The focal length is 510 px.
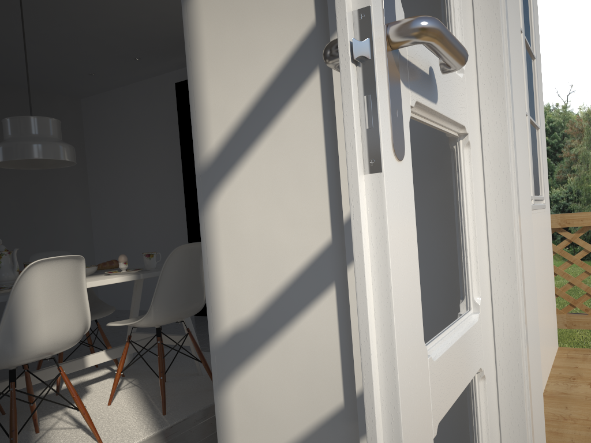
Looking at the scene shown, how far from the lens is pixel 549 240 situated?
12.1ft

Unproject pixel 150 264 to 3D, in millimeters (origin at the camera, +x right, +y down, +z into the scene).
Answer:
(-815, 129, 2870)

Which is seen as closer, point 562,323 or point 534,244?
point 534,244

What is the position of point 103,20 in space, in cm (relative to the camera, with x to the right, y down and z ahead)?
(-152, -174, 403)

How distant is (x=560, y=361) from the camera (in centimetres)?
351

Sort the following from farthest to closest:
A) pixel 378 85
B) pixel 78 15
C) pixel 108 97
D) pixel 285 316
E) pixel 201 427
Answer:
pixel 108 97 > pixel 78 15 > pixel 201 427 > pixel 285 316 > pixel 378 85

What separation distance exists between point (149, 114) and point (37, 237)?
1.85 metres

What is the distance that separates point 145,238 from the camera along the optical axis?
581 cm

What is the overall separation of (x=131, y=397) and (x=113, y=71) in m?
3.79

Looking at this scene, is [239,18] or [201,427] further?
[201,427]

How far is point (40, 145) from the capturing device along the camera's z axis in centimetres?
241

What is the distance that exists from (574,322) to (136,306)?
10.9ft

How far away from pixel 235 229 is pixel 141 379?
1884 mm

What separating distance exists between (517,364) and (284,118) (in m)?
0.84

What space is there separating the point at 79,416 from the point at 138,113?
159 inches

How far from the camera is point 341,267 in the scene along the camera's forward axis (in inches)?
52.7

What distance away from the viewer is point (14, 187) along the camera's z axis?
5470 millimetres

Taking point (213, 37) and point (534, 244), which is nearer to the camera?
point (213, 37)

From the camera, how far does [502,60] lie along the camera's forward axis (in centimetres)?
100

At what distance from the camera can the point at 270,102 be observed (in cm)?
142

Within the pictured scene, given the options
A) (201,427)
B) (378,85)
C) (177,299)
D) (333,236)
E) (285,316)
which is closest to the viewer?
(378,85)

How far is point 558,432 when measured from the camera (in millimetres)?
2418

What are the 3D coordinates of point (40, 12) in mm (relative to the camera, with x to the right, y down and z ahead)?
(-1902, -1707, 3818)
